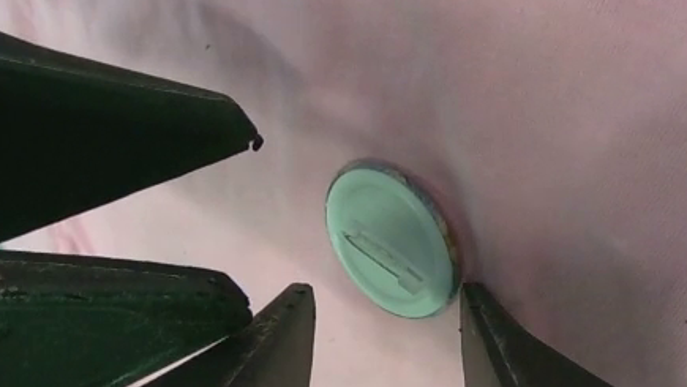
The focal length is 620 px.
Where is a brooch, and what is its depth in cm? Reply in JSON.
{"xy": [389, 239], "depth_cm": 15.4}
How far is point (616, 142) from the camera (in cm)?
10.7
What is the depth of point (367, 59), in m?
0.135
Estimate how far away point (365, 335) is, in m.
0.184
